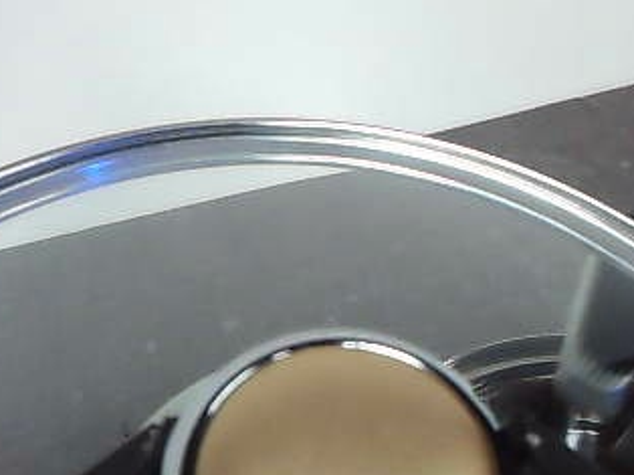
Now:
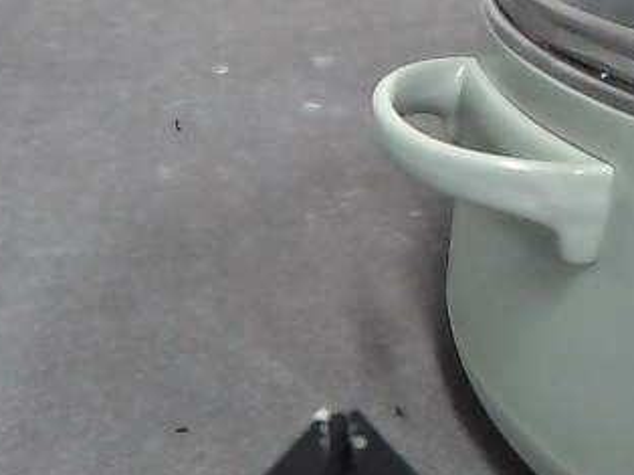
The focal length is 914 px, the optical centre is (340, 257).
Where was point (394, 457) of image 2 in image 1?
on the gripper
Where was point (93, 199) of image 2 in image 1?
out of view
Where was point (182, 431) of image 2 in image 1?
out of view
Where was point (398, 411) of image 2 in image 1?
out of view
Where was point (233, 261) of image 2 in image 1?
out of view
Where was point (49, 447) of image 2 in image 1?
out of view
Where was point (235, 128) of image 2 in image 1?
hidden
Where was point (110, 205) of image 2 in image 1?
out of view
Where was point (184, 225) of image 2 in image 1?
out of view
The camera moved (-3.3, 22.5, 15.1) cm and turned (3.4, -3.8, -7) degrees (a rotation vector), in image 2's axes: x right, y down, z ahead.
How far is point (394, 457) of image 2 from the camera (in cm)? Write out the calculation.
In image 1: it moves with the camera, so can't triangulate
Depth ~ 11.3 cm
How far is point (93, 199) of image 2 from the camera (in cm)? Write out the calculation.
In image 1: out of view, so can't triangulate
Depth ~ 43.7 cm
